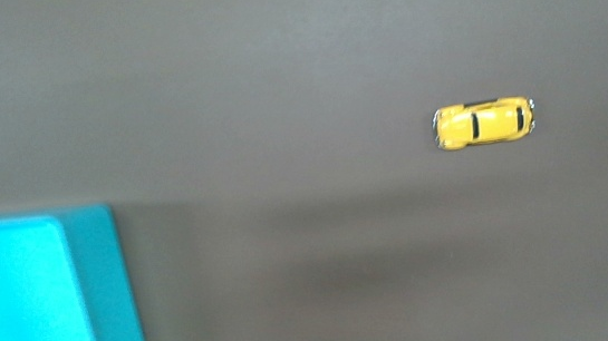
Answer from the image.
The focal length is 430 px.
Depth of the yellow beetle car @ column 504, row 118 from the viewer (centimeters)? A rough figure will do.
approximately 47 centimeters

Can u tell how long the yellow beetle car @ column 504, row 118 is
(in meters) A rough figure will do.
approximately 0.11 meters

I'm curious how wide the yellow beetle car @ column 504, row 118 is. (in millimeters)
approximately 47 millimeters

